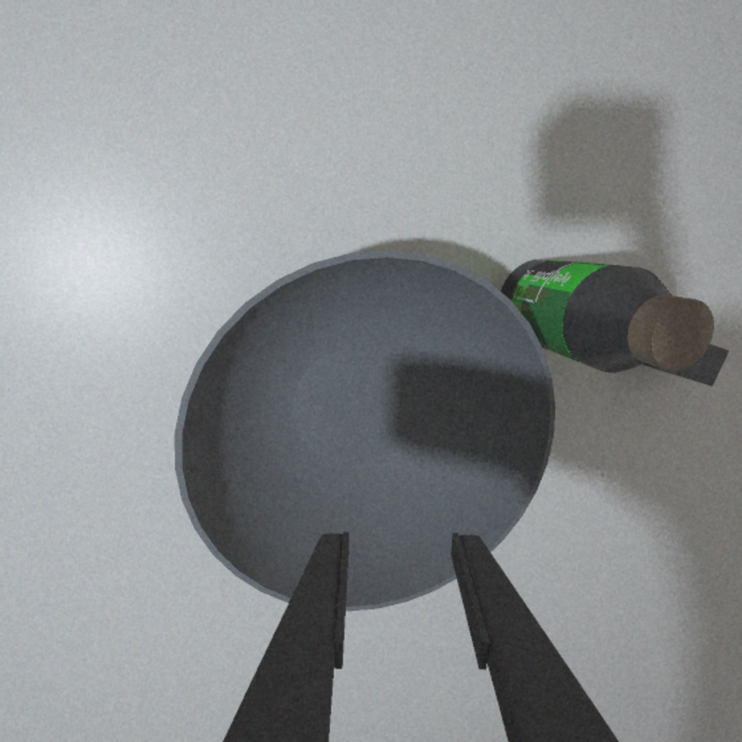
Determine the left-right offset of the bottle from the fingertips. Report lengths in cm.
Relative to the jaws, the side-to-side position of the bottle is 9.8 cm to the right.
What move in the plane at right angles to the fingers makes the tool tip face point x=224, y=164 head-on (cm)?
For a straight-on approach to point x=224, y=164, shift the end effector 7.9 cm to the left and 10.5 cm up.
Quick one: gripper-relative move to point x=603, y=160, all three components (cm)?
The arm brings its fingertips to point x=603, y=160 by translating the gripper 13.2 cm to the right, 11.1 cm up and 19.8 cm forward.
